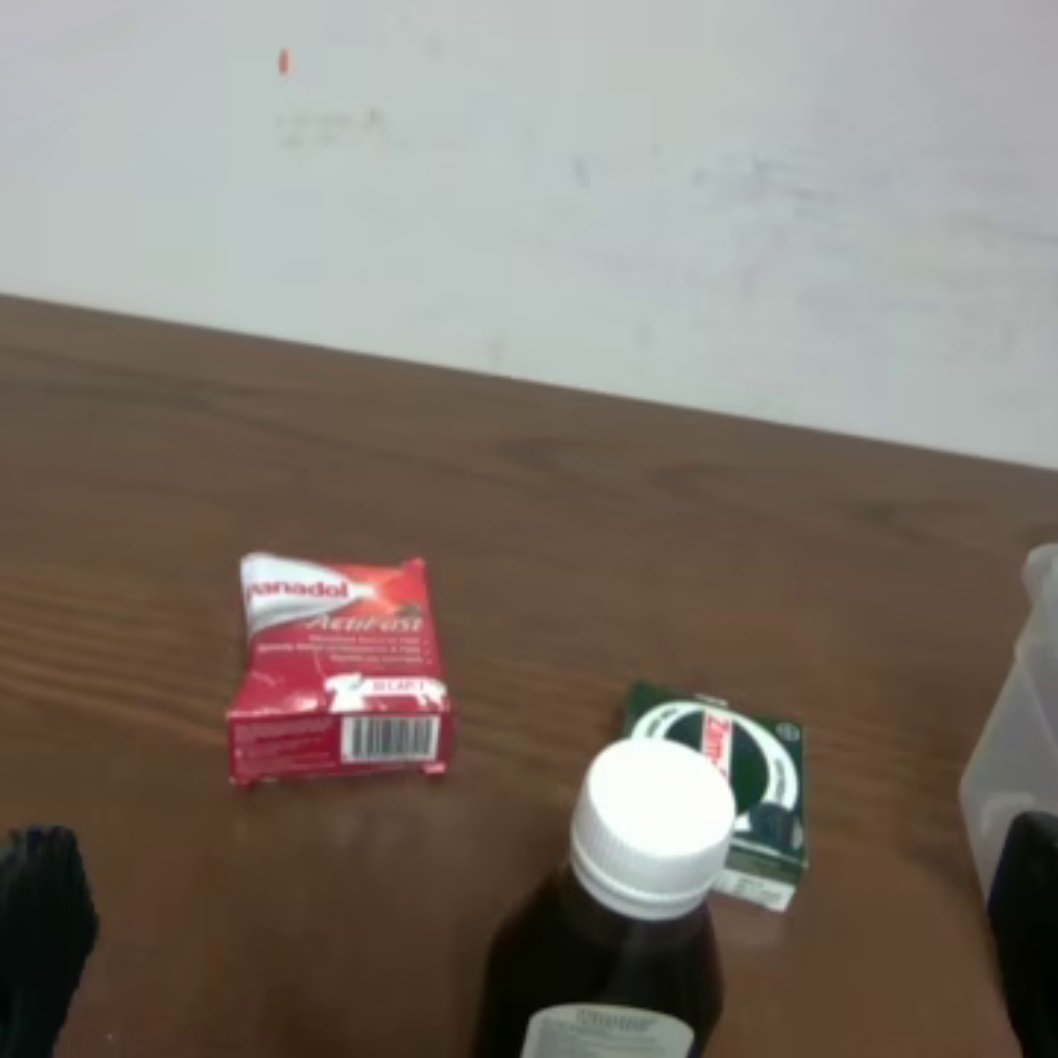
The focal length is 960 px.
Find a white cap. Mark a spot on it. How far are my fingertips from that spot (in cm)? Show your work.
Where the fingertips would meet: pixel (510, 869), depth ≈ 9.5 cm
White cap: pixel (650, 827), depth ≈ 17.5 cm
Forward = object depth - fingertip depth = 17.5 - 9.5 = 8.0 cm
Right of the fingertips ≈ 2.5 cm
Down from the fingertips ≈ 2.1 cm
Distance = sqrt(forward^2 + right^2 + down^2) = sqrt(8.0^2 + 2.5^2 + 2.1^2) = 8.6 cm
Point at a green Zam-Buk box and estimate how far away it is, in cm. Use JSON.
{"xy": [756, 747], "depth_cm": 31.7}
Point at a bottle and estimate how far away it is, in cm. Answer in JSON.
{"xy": [606, 956], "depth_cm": 18.6}
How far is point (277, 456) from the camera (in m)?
0.496
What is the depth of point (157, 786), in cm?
30.5
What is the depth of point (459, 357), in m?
0.607
